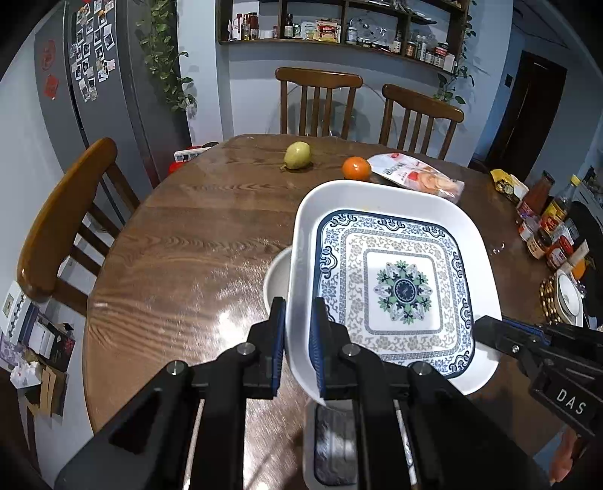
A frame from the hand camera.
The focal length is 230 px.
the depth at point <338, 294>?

Around 5 inches

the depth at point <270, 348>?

Around 3 inches

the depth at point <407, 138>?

Around 42 inches

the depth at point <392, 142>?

Around 53 inches

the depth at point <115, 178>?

Around 17 inches

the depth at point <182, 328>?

Around 10 inches

